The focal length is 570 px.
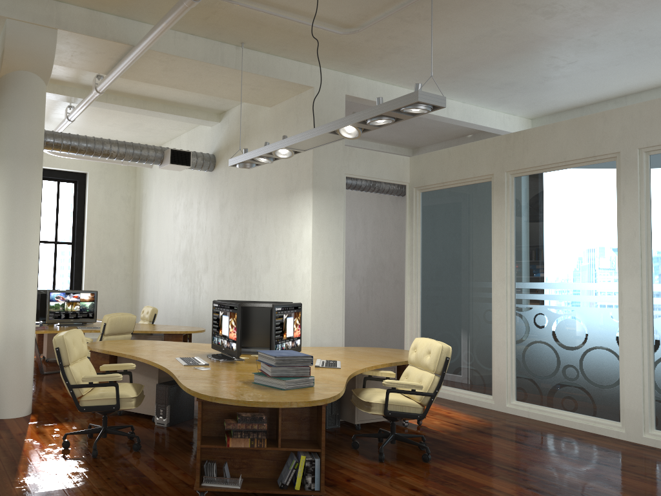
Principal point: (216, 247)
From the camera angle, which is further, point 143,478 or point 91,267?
point 91,267

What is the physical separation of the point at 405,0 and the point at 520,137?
2.36m

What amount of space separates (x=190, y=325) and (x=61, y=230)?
11809 mm

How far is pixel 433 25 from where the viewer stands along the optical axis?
21.2 ft

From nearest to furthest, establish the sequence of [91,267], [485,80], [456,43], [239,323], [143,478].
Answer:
[143,478], [239,323], [456,43], [485,80], [91,267]

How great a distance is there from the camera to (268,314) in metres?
6.02

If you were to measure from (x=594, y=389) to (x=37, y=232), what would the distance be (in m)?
6.25

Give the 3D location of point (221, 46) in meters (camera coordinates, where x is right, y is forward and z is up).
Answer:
(0.07, 7.06, 2.48)

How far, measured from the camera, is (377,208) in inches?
516

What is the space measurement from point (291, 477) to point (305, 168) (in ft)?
15.7

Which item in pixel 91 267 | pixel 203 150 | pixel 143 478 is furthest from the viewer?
pixel 91 267

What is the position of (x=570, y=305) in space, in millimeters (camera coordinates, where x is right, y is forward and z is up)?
(3957, 6385, -637)

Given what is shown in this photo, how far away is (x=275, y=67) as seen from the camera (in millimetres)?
7425

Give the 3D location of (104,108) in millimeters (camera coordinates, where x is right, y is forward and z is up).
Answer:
(-1838, 9403, 2296)

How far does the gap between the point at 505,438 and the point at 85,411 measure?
13.5ft

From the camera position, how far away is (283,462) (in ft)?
13.4

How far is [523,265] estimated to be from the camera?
691 centimetres

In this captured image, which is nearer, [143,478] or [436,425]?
[143,478]

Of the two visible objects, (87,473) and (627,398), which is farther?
(627,398)

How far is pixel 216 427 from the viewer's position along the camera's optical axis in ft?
13.5

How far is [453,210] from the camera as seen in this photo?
7845mm

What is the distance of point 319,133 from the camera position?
5379mm

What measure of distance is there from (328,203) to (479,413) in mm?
3181
